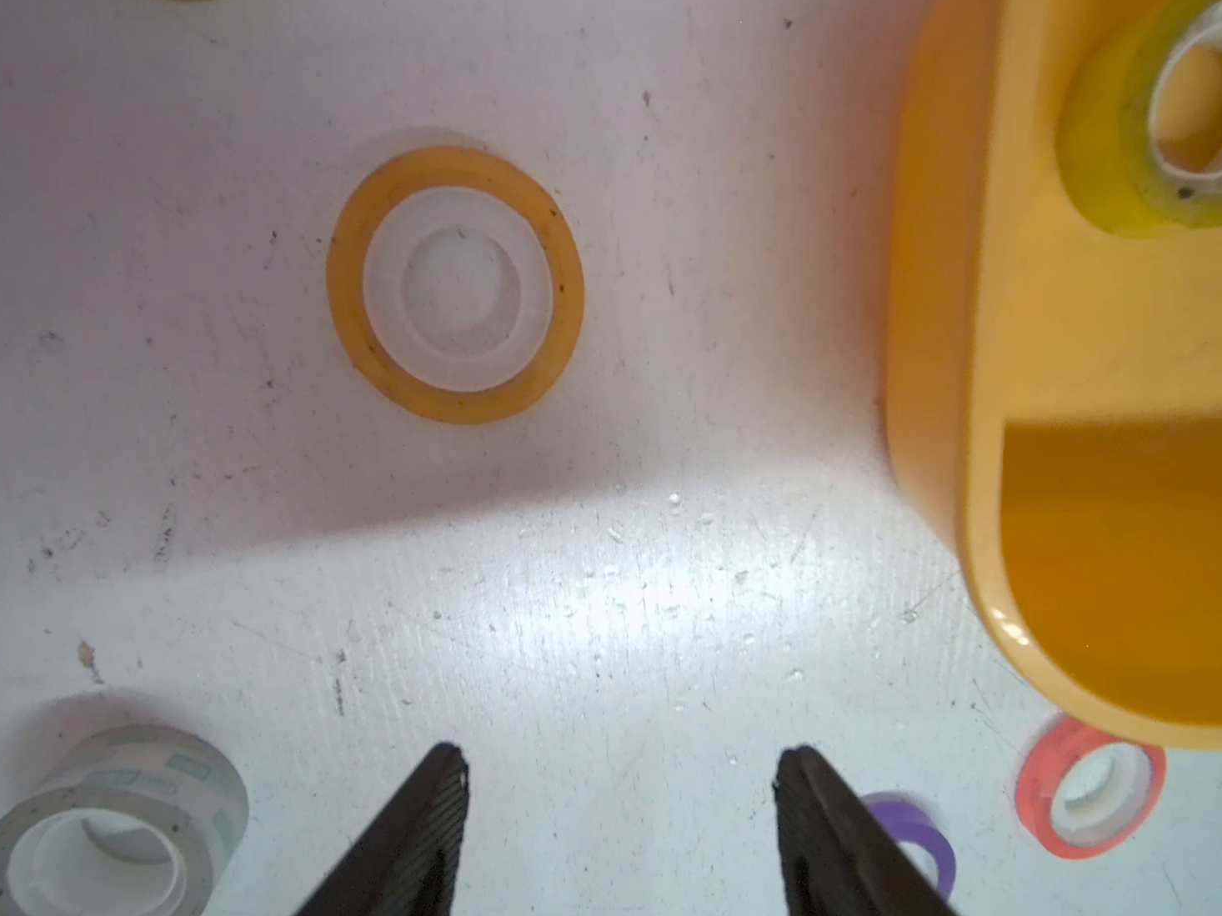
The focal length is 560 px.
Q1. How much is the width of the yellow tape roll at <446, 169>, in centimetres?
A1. 5.3

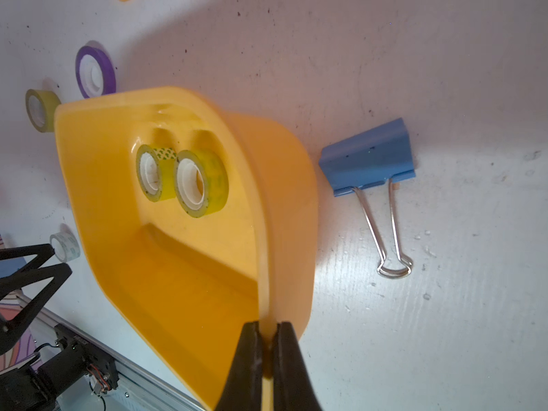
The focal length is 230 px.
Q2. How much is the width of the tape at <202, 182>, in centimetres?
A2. 4.3

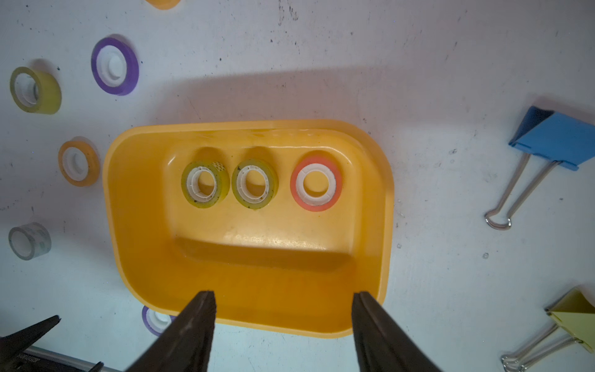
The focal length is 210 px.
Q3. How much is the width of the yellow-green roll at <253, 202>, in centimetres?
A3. 4.8

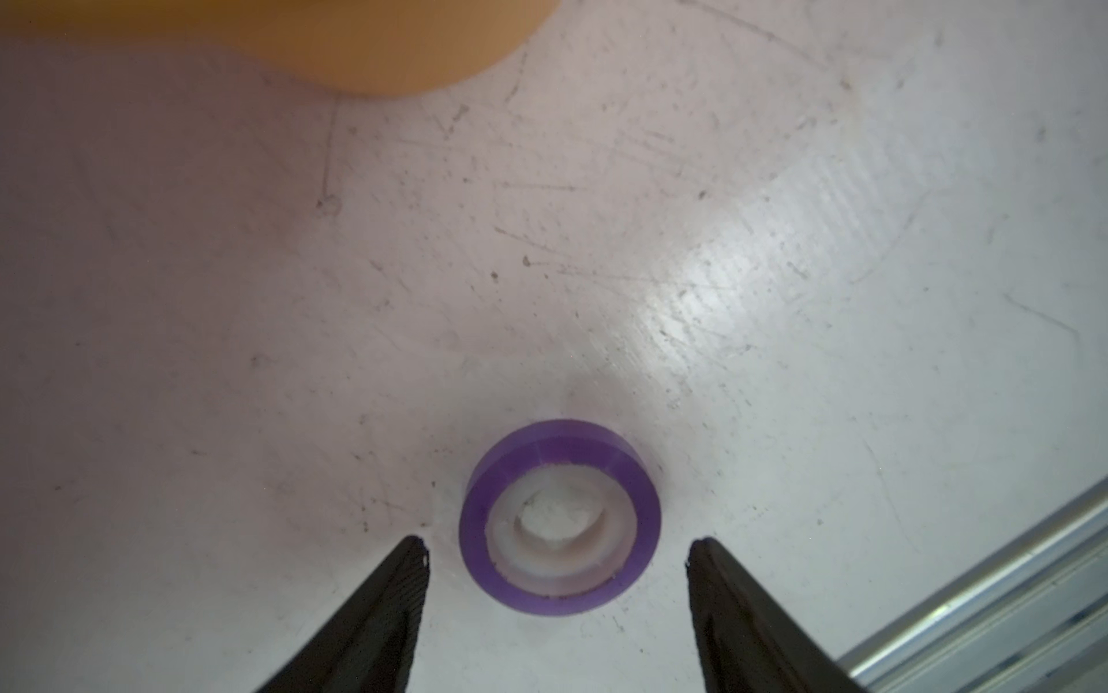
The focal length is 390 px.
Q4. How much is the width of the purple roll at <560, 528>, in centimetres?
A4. 5.2

